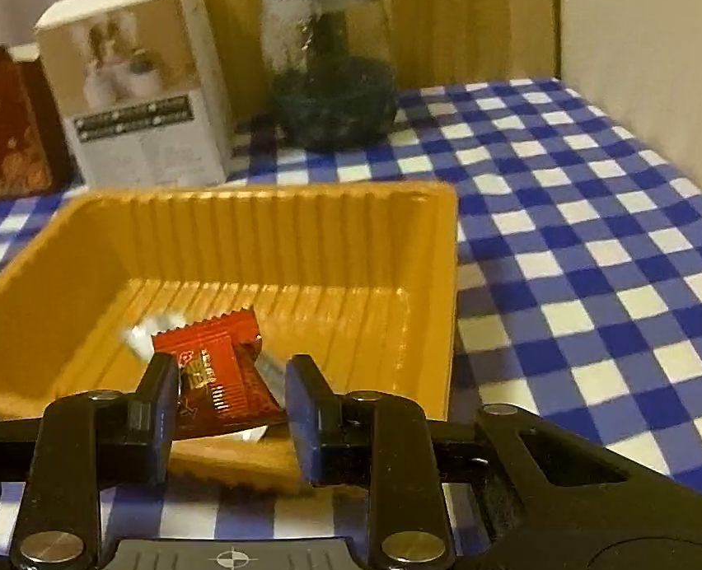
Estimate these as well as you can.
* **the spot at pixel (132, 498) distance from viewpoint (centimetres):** 28.6
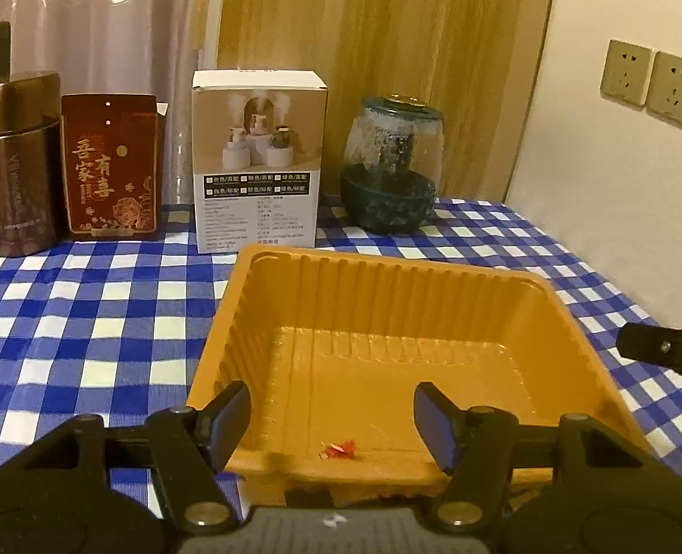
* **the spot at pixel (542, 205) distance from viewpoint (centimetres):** 66.2
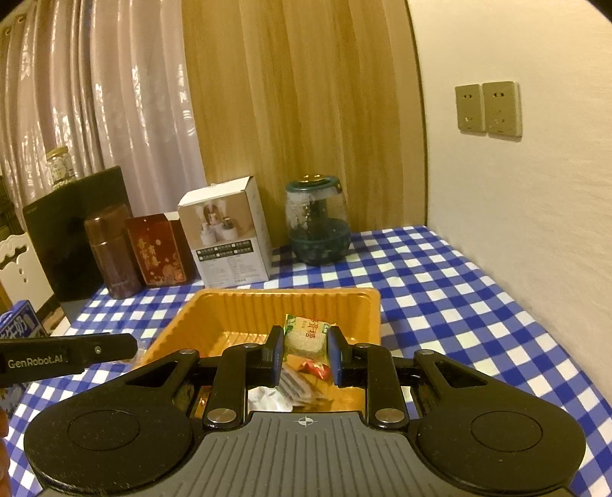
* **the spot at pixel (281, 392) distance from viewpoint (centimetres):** 28.2
